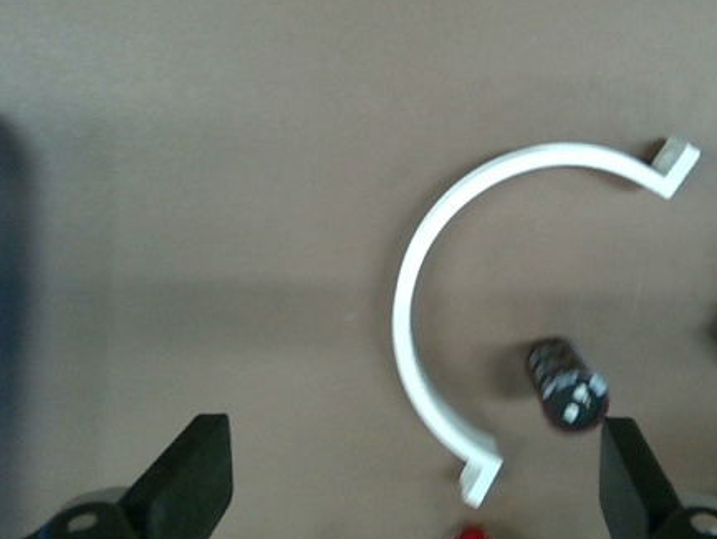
Are my finger tips less than 0.44 metres off from the white curved bracket?

Yes.

Compute the lateral displacement of the capacitor seen at x=573, y=393 from the center of the fingertips. (Unit: meters)

Right by 0.061 metres.

